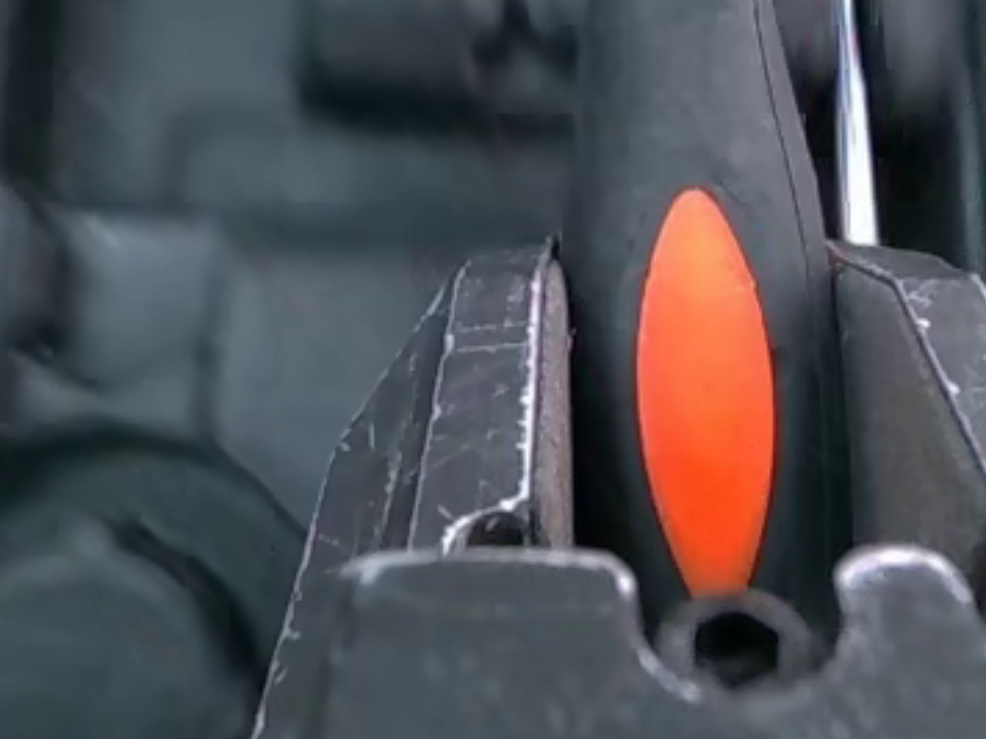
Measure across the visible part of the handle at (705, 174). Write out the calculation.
Real size ≈ 1.9 cm
Opposite edges: (577, 179), (809, 171)
Size in the image = √((809 - 577)² + (179 - 171)²) = 232 px
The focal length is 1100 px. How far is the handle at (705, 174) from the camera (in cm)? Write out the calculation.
Distance from the camera = focal length × real size / size in the image = 1100 × 1.9 / 232 = 9.0 cm
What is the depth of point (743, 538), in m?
0.075
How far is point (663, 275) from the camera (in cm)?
8.3
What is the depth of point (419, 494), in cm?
6.1
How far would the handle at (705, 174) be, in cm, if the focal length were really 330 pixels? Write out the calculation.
Distance from the camera = focal length × real size / size in the image = 330 × 1.9 / 232 = 2.7 cm
